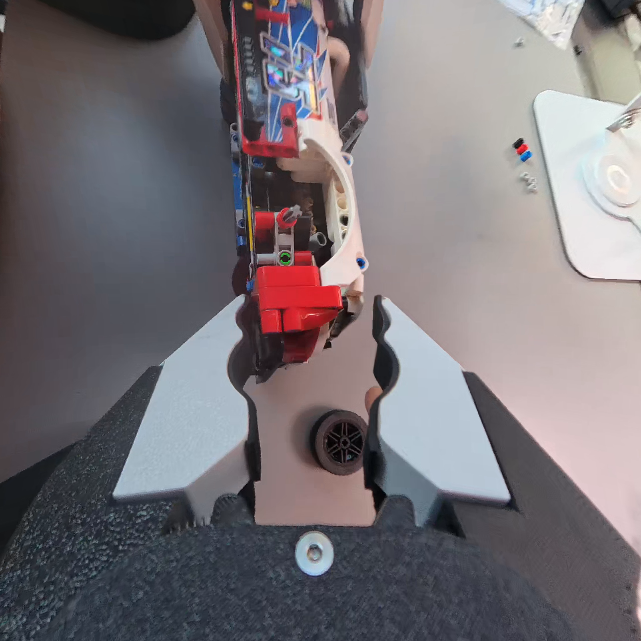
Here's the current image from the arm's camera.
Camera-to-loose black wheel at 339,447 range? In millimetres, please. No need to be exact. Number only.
219

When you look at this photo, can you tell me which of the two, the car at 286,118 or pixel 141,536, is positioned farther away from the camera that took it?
car at 286,118

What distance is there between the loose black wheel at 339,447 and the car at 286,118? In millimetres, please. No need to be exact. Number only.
192

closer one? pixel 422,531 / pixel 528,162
pixel 422,531

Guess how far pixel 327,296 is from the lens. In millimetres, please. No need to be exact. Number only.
123

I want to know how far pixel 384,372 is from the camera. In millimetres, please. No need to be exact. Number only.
104

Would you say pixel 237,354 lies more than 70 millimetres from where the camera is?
yep

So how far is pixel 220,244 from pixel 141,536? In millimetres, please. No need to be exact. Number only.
215

